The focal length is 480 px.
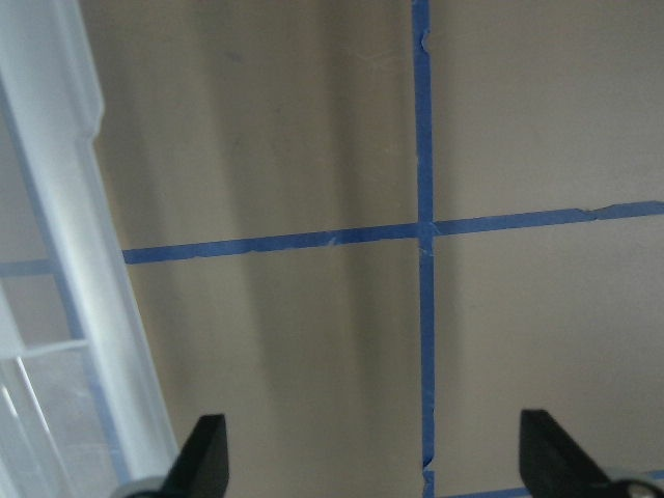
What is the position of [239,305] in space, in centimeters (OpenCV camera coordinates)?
(-6.3, 3.7, 32.4)

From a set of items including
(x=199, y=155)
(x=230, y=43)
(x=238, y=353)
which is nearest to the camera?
(x=230, y=43)

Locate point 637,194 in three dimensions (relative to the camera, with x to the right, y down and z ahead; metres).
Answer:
(0.198, -0.037, 0.313)

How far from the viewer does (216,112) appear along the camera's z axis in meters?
0.280

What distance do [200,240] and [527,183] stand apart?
8.30 inches

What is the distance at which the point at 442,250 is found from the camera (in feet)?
1.045

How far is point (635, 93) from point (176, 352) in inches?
13.30

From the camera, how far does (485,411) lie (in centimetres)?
36.7

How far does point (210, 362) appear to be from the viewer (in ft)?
1.110

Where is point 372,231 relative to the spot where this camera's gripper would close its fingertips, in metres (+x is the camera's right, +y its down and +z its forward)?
(0.013, -0.070, 0.151)

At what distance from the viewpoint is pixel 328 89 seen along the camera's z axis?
279mm

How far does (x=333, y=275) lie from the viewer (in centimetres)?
32.0

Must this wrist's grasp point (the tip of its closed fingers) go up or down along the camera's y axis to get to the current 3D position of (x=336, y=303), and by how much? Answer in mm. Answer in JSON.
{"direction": "up", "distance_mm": 22}

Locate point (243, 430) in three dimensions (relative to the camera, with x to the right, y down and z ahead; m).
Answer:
(-0.067, 0.135, 0.361)

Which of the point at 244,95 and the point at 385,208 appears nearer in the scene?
the point at 244,95

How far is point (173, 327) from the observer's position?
0.327 meters

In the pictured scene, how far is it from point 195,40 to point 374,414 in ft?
0.917

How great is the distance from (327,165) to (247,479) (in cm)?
25.6

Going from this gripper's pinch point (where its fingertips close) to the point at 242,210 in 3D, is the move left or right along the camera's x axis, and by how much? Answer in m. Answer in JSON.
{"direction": "left", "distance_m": 0.069}

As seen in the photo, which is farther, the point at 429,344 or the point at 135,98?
the point at 429,344

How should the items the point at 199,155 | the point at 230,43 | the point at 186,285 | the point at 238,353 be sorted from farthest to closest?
the point at 238,353
the point at 186,285
the point at 199,155
the point at 230,43

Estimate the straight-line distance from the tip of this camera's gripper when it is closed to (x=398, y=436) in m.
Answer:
0.231

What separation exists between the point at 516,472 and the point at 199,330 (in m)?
0.279

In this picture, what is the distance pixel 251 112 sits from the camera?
28.1cm

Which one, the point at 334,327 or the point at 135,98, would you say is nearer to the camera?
the point at 135,98

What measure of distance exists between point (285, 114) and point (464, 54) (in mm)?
108

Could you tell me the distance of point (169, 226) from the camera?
0.990ft
